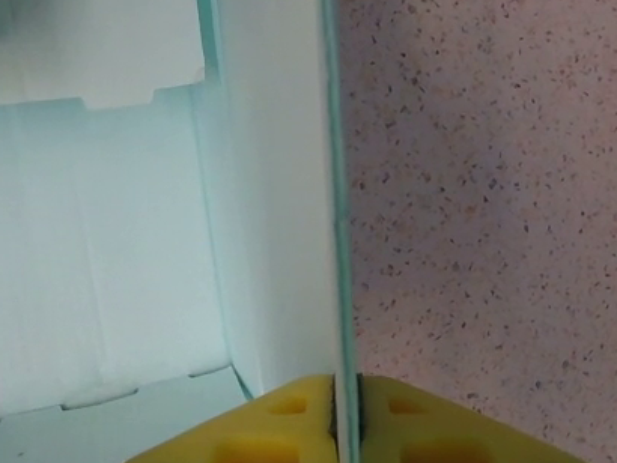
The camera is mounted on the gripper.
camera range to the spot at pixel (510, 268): 27 centimetres
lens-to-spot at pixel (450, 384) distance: 27 centimetres
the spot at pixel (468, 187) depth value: 25 centimetres
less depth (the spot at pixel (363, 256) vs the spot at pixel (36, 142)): the spot at pixel (36, 142)
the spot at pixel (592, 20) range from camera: 26 centimetres
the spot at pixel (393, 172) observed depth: 24 centimetres
